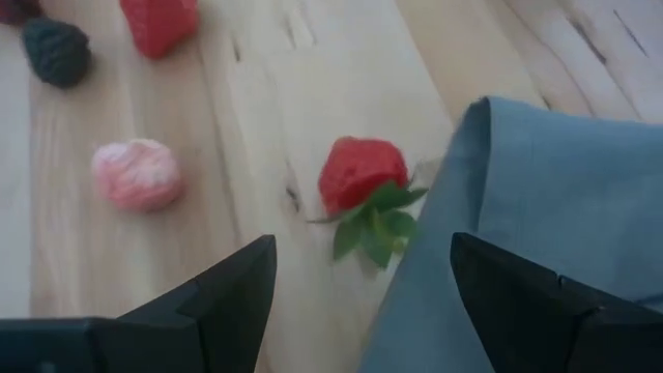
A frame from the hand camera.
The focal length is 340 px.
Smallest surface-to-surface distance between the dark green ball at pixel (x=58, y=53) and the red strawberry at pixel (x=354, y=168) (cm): 11.7
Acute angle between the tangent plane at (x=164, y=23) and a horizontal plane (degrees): 61
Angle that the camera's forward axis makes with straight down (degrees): 19
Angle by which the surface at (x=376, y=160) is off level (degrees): 8
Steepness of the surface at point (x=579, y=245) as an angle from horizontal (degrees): 37
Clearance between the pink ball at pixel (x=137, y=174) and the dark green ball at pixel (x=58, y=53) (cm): 5.2
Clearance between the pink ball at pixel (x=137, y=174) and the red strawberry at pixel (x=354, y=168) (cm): 5.1
